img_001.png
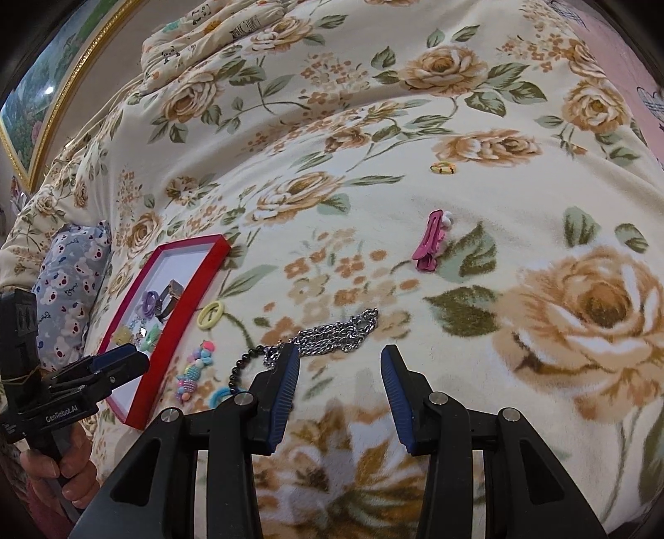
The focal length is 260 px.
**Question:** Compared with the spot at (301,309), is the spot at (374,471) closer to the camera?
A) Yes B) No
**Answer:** A)

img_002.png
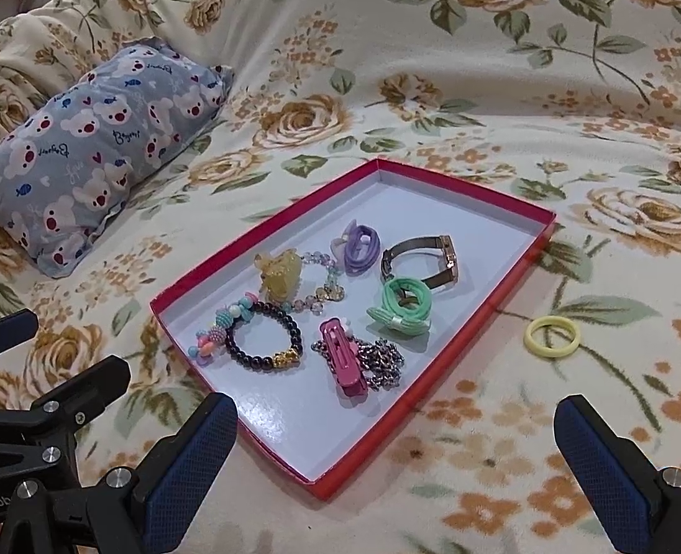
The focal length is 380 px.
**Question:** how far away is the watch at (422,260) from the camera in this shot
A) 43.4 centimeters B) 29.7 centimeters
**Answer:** B)

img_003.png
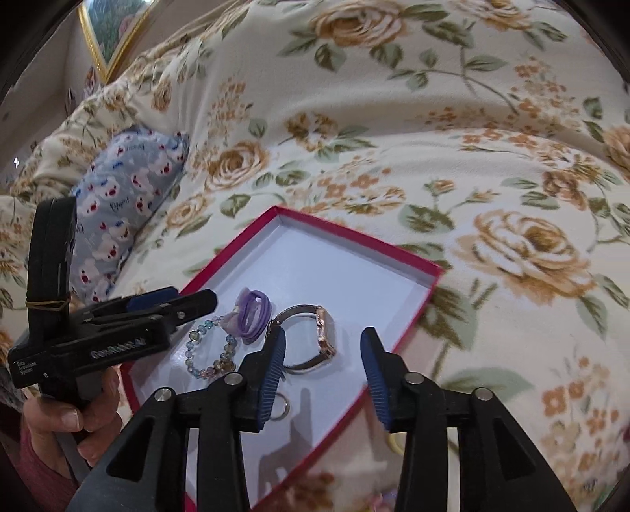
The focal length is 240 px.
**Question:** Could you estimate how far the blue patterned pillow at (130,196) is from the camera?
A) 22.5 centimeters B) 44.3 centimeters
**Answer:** B)

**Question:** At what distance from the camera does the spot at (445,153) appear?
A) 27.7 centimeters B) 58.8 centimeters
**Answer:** A)

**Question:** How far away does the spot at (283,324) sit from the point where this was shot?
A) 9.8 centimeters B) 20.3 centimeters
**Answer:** B)

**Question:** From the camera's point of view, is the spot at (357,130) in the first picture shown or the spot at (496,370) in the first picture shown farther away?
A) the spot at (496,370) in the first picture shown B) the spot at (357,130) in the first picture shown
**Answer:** B)

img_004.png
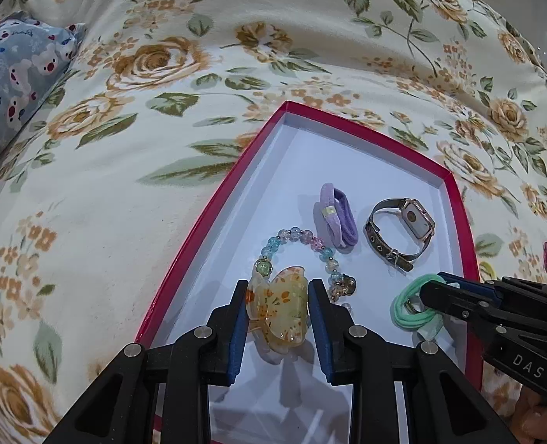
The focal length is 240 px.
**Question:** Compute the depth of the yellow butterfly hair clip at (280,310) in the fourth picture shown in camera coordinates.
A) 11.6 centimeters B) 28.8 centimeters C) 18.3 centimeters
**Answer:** A)

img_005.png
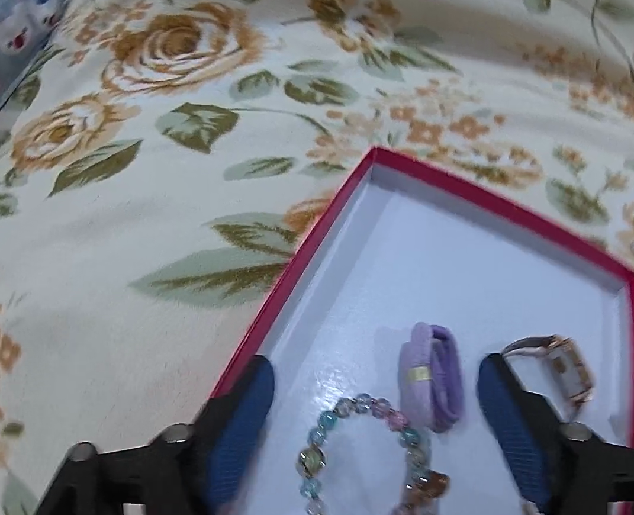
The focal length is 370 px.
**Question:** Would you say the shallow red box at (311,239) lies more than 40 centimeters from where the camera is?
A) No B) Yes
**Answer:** A)

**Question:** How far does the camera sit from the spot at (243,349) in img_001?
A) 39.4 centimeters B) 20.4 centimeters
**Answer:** B)

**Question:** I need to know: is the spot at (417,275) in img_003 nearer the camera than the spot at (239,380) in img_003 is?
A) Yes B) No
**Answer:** B)

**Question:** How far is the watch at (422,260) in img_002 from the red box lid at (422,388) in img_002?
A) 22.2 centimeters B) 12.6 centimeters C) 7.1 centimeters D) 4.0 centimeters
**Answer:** B)

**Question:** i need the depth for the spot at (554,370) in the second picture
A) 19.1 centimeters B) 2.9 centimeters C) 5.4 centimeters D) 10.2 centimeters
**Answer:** A)

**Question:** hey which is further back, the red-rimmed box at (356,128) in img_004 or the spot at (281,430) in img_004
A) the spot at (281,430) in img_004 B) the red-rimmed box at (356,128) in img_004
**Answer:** B)

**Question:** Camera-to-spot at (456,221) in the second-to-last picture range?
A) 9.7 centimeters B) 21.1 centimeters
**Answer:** B)

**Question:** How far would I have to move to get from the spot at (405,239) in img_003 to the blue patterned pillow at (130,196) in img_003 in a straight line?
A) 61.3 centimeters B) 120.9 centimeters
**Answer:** A)

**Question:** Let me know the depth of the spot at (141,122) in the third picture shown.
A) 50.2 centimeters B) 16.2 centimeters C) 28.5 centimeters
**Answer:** A)

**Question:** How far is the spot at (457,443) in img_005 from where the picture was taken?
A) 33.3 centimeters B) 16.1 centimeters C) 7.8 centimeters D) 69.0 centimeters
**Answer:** B)

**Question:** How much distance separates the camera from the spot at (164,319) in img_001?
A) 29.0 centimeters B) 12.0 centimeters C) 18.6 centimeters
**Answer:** A)

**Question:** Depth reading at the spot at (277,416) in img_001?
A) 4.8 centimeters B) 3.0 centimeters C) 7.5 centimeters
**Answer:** C)

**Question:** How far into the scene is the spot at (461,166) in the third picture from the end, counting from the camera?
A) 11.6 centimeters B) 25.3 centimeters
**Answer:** B)

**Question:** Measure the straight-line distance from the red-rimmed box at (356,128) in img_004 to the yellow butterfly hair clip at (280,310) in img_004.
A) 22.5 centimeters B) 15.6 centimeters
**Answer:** A)

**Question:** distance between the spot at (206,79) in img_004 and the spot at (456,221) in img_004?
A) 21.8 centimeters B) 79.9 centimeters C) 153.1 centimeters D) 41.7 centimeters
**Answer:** D)

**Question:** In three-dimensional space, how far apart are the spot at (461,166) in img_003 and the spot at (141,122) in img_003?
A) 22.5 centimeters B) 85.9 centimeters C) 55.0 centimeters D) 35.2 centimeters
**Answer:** B)

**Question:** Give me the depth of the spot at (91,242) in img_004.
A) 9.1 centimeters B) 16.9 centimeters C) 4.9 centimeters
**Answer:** B)

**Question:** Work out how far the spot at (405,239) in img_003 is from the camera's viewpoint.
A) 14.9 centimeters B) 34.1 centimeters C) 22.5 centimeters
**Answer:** C)

